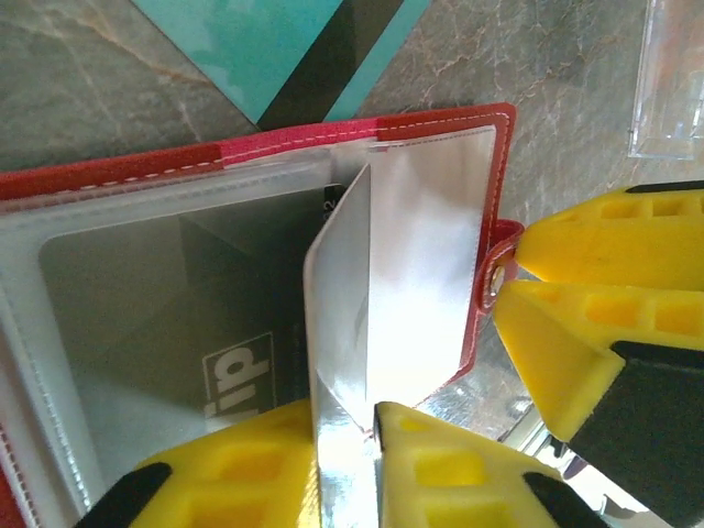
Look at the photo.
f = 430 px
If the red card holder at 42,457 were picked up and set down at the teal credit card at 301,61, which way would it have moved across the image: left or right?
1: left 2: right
2
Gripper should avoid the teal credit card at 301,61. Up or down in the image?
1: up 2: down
2
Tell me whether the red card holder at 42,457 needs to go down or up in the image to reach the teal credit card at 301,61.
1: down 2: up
2
